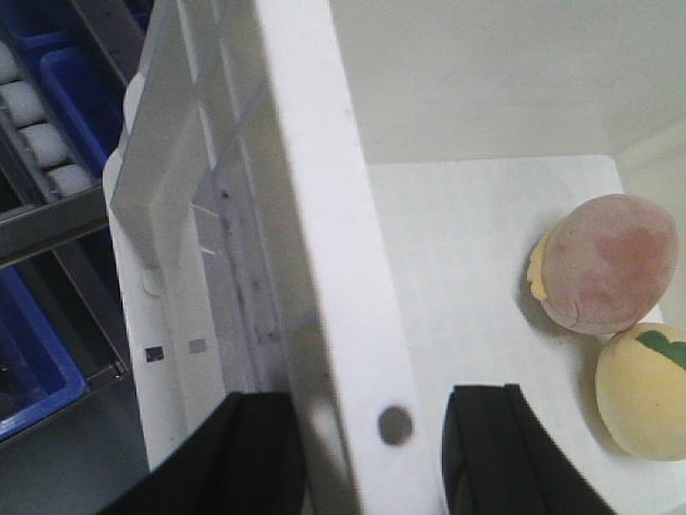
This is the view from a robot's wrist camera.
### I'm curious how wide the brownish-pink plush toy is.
~9 centimeters

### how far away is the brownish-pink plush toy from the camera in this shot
~35 centimeters

